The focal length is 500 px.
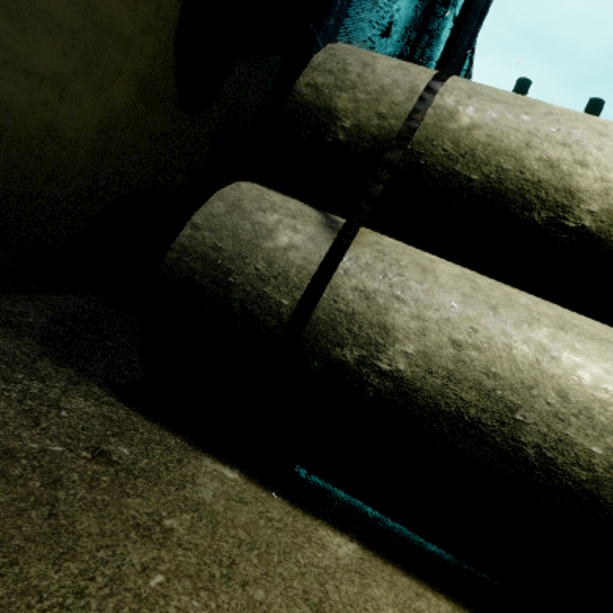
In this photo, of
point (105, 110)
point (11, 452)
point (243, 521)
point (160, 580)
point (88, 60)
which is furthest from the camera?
point (105, 110)

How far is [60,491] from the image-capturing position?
2664mm

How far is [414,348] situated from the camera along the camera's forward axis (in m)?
3.38

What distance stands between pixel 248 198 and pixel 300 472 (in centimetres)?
224

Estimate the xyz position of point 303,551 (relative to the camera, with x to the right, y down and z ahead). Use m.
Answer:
(-0.03, 1.44, 3.13)

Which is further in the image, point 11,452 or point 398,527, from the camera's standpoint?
point 398,527

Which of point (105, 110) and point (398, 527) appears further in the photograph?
point (105, 110)

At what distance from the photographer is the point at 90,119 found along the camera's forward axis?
17.0 ft

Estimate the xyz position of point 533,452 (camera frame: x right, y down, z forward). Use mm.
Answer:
(1352, 854, 3172)

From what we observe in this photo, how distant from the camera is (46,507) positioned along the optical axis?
2517 millimetres

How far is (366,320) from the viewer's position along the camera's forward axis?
3.47 metres

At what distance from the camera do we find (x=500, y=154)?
4.10 metres

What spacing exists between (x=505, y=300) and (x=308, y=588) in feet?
7.48

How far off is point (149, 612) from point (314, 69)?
4.29 meters

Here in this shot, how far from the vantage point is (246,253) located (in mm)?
3718

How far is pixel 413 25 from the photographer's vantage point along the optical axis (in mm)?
15302

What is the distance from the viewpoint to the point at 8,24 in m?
3.91

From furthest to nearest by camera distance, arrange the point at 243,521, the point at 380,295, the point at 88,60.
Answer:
the point at 88,60
the point at 380,295
the point at 243,521

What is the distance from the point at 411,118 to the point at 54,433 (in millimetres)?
3614

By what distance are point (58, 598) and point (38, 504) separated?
1.86ft

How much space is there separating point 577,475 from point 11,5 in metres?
5.38

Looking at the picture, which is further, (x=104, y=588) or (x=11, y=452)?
(x=11, y=452)

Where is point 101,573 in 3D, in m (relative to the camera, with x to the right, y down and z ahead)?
(-0.93, 1.18, 2.30)
